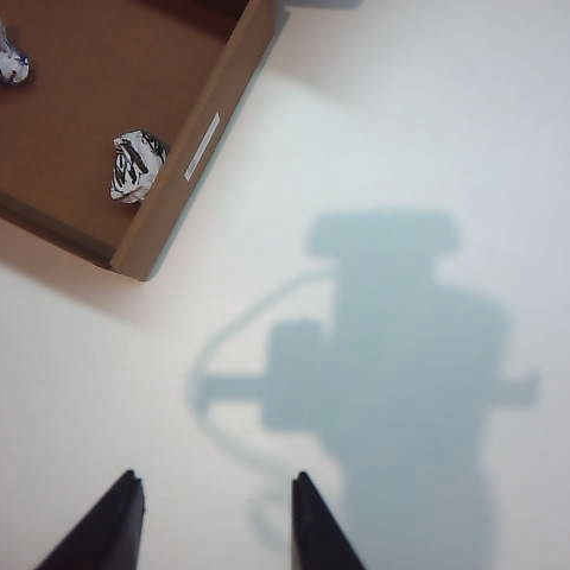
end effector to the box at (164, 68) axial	31.3 cm
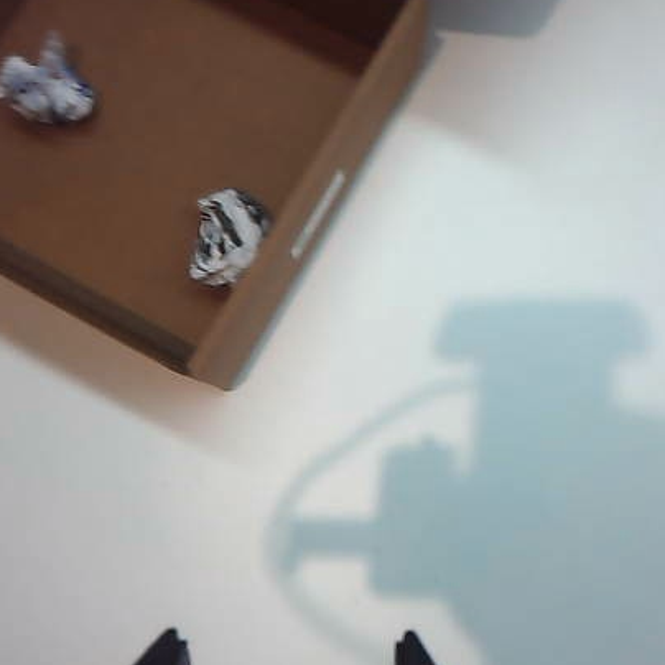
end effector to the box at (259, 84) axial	32.4 cm
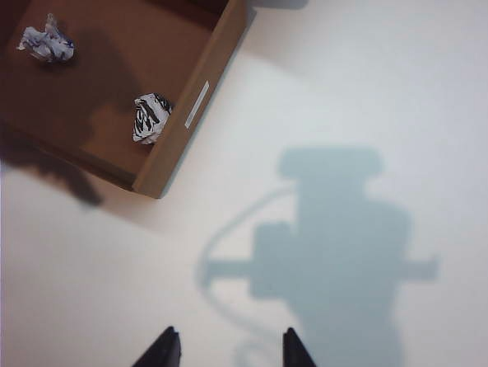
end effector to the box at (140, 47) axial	31.0 cm
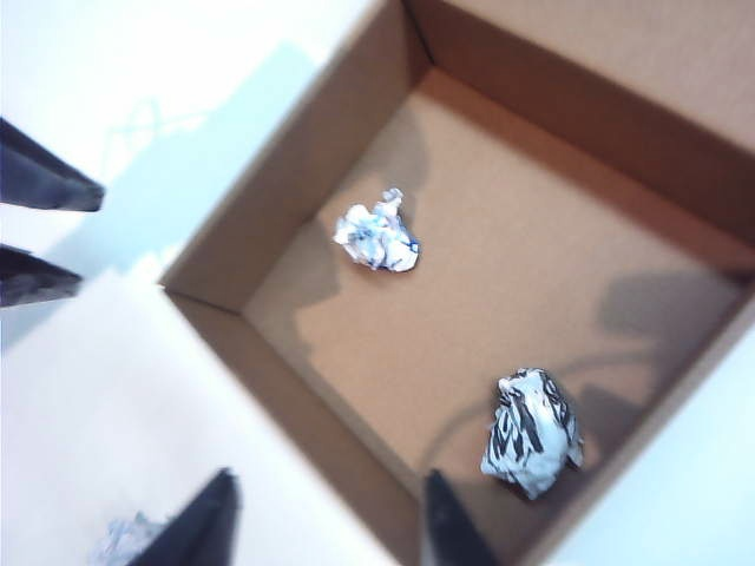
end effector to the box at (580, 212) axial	17.3 cm
